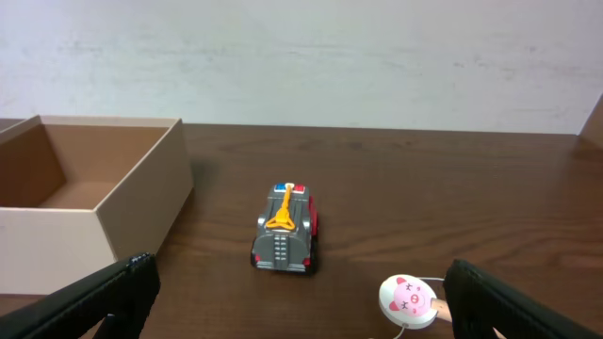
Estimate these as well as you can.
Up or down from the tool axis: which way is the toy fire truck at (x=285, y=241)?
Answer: Move the gripper down.
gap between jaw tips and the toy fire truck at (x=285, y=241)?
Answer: Distance is 18.5 cm.
